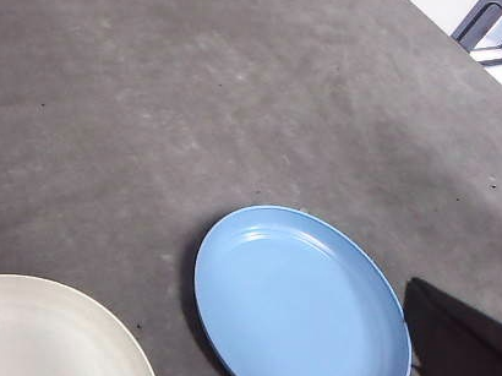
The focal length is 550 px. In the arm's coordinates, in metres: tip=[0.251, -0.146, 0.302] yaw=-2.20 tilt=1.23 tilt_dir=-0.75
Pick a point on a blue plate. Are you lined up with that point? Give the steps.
Blue plate: pixel (303, 316)
Spot straight below the gripper: below the image
Offset right in the image ≈ 0.179 m
Offset up in the image ≈ 0.199 m
Image right, in the arm's axes = (cos(yaw), sin(yaw)) = (cos(-2.20), sin(-2.20)) = (-0.589, -0.808)
Image up, in the arm's axes = (-sin(yaw), cos(yaw)) = (0.808, -0.589)
Move = offset right × image right + offset up × image up = 0.179 × (-0.589, -0.808) + 0.199 × (0.808, -0.589) = (0.055, -0.262) m
Target = tip + move = (0.251, -0.146) + (0.055, -0.262) = (0.306, -0.408) m
Distance to move = √(0.055² + (-0.262)²) = 0.268 m
Lined up (within 0.02 m)? 0.268 ≥ 0.02, so no
